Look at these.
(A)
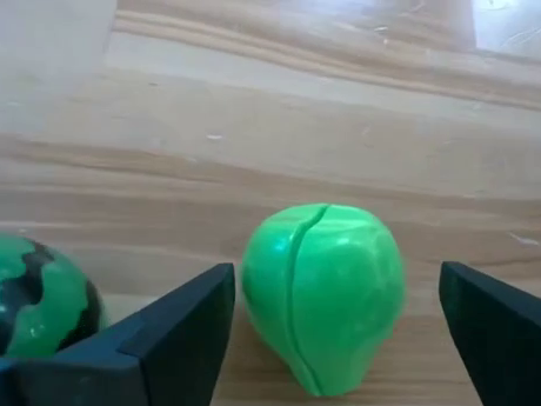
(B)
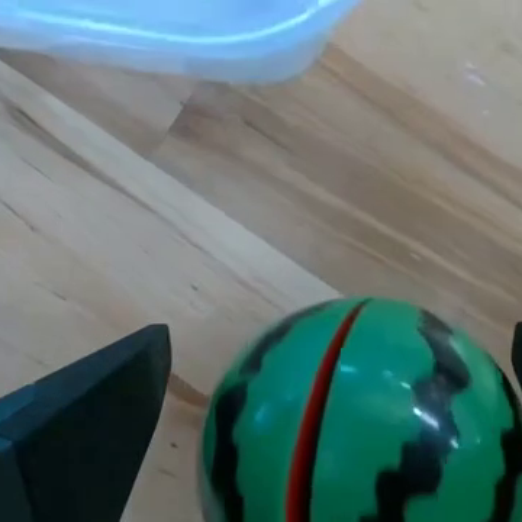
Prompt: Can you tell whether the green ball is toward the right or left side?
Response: Right.

